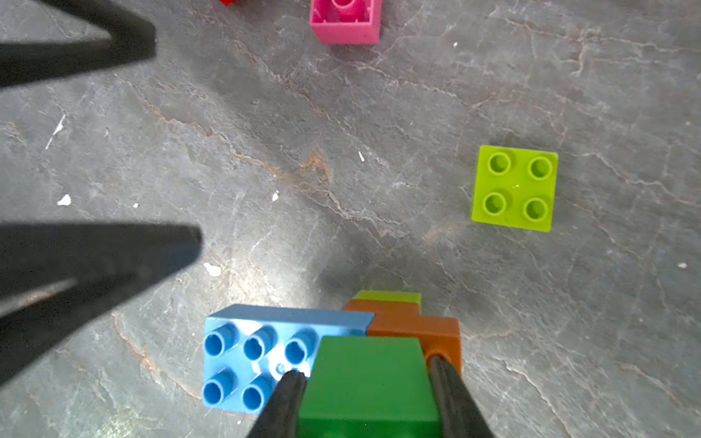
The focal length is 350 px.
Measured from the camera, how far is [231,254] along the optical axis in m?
0.202

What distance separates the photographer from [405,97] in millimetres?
175

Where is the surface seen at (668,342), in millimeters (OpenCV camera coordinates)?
(137, 49, 148)

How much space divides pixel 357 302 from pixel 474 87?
113mm

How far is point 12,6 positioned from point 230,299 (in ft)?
0.843

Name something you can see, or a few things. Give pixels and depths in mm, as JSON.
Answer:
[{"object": "green brick", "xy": [368, 402], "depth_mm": 83}, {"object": "table", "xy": [630, 307], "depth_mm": 152}, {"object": "blue brick", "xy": [254, 353], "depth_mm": 132}, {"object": "orange brick", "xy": [414, 324], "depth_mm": 129}]

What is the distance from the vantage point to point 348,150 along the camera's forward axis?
0.601 feet

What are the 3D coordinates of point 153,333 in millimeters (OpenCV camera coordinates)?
(-115, 62, 216)

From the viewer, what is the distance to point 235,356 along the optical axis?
0.135 m

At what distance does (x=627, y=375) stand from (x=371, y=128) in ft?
0.516

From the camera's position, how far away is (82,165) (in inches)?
9.03

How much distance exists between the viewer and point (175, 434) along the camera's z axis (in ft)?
0.696

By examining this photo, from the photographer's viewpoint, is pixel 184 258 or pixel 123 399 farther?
pixel 123 399

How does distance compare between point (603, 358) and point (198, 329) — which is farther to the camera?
point (198, 329)

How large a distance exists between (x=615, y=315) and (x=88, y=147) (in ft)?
1.011

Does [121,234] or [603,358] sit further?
[603,358]

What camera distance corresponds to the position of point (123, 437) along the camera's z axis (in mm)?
221

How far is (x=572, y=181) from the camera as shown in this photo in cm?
15.6
